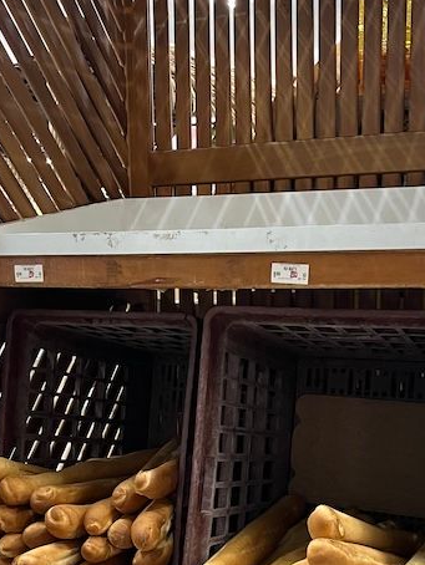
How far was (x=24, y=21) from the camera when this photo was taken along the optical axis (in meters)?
2.39

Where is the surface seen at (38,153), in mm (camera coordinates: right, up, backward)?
(-448, 325, -2440)

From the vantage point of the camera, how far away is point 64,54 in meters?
2.52

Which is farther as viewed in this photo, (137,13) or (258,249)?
(137,13)

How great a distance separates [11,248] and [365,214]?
0.76 meters

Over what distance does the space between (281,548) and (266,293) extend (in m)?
0.77

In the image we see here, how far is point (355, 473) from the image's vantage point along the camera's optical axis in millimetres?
2280

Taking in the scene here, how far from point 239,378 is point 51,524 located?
52 cm

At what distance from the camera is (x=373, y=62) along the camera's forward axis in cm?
246

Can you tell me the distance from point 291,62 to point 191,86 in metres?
0.30

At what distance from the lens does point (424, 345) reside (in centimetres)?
207

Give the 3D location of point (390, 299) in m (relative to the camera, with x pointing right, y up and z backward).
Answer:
(0.46, -0.05, -2.45)

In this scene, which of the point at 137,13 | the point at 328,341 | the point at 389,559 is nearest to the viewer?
the point at 389,559

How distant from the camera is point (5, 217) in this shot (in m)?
2.33

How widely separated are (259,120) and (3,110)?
690mm

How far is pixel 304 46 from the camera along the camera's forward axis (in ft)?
8.32

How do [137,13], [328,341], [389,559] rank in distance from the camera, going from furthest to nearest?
1. [137,13]
2. [328,341]
3. [389,559]

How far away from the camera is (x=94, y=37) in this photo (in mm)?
2654

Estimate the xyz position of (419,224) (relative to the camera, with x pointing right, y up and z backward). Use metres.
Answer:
(0.35, 0.09, -1.63)

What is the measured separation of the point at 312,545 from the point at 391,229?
0.56m

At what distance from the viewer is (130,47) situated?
279cm

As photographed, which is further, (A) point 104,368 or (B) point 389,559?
(A) point 104,368

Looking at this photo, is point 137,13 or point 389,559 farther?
point 137,13
